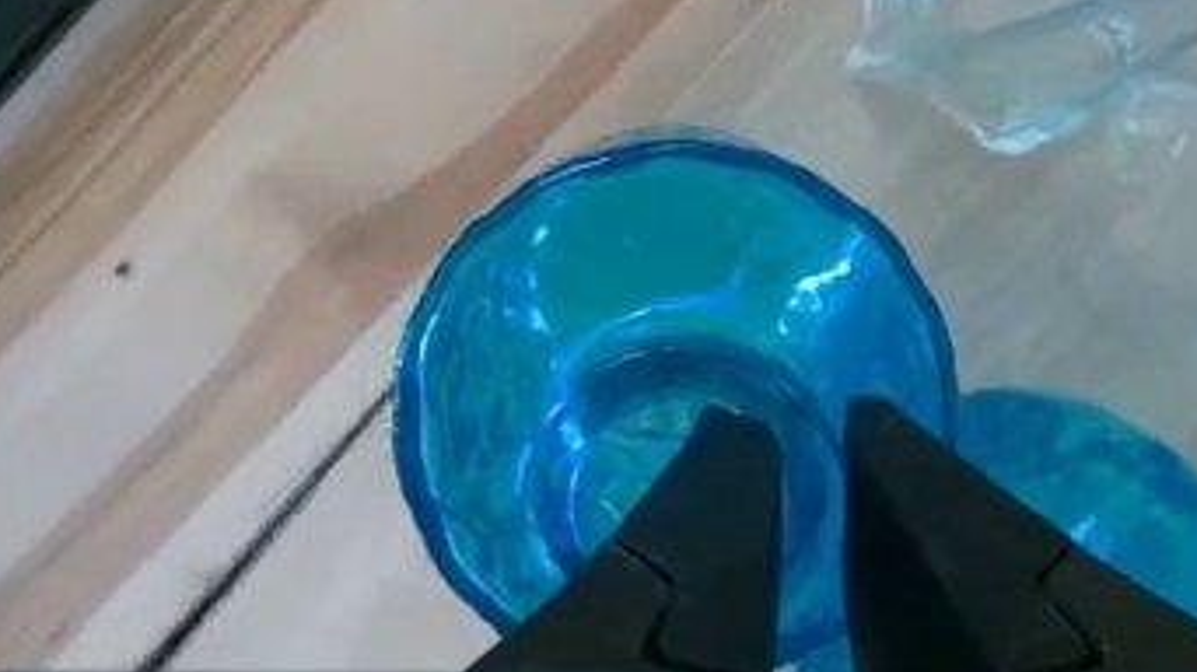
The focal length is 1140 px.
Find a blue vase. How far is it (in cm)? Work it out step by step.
Pixel: (673, 285)
Opposite edges: (402, 358), (951, 419)
Size in pixels = sqrt((951 - 402)**2 + (419 - 358)**2) = 552 px
Physical size ~ 5.6 cm
Distance from the camera = focal length * physical size / size in pixels = 1140 * 5.6 / 552 = 11.6 cm
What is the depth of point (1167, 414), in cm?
24.0
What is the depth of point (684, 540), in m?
0.075
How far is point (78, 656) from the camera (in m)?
0.273
